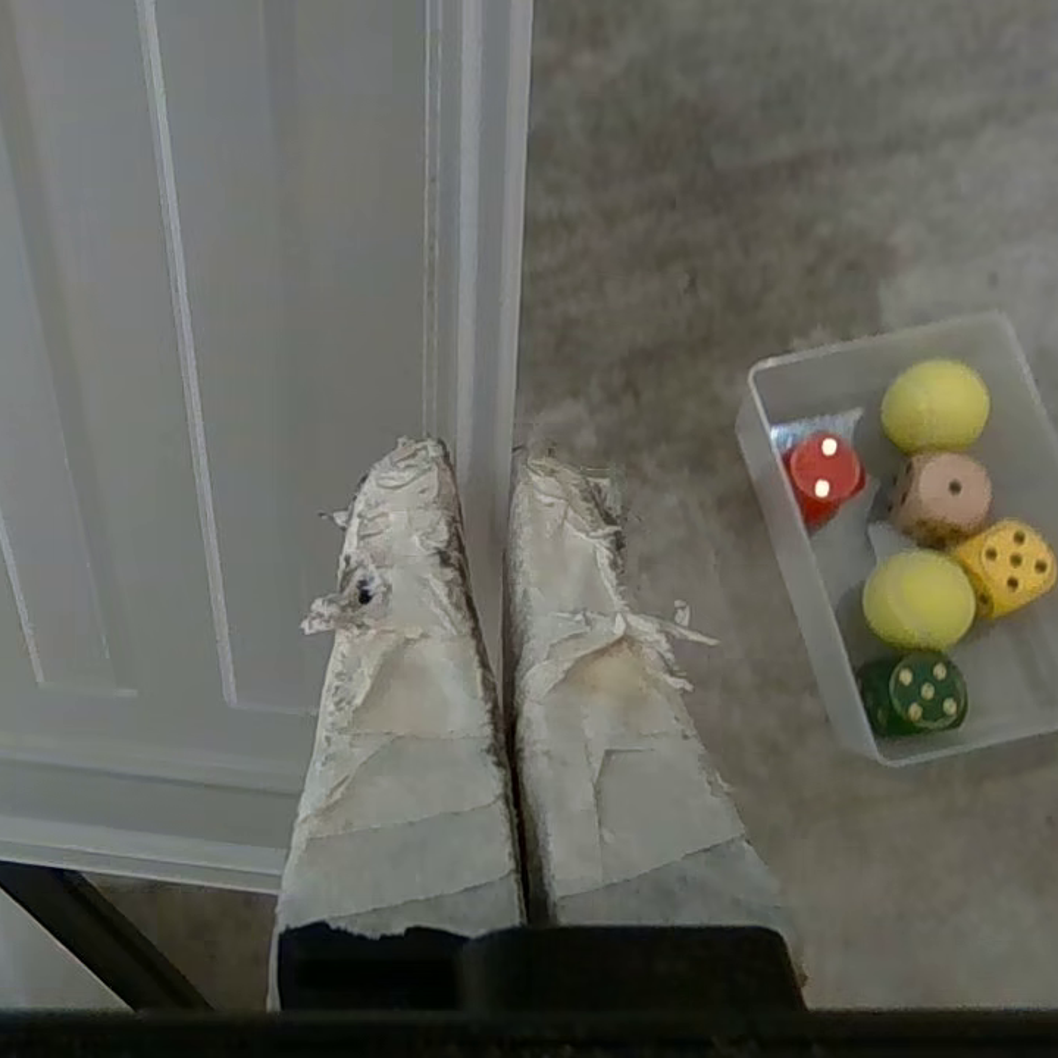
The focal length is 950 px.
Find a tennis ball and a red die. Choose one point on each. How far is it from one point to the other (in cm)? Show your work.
Tennis ball: at (917, 592), depth ≈ 59.8 cm
Red die: at (820, 460), depth ≈ 62.2 cm
Gap in the image plane ≈ 9.9 cm
Depth gap = 62.2 − 59.8 = 2.4 cm
Total distance = √(gap in the image plane² + depth gap²) = √(9.9² + 2.4²) = 10.2 cm
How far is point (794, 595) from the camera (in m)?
0.64
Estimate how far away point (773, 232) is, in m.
0.72
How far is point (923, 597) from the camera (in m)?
0.60
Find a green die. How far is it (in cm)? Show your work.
Location: (911, 685)
Edges: (864, 705), (964, 683)
Apparent span = √((964 − 864)² + (705 − 683)²) = 102 px
Real span ≈ 6.0 cm
Distance = focal length × real span / apparent span = 950 × 6.0 / 102 = 55.9 cm
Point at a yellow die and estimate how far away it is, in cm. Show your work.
Location: (1010, 560)
Edges: (971, 583), (1048, 545)
Apparent span = √((1048 − 971)² + (583 − 545)²) = 86 px
Real span ≈ 5.3 cm
Distance = focal length × real span / apparent span = 950 × 5.3 / 86 = 58.5 cm
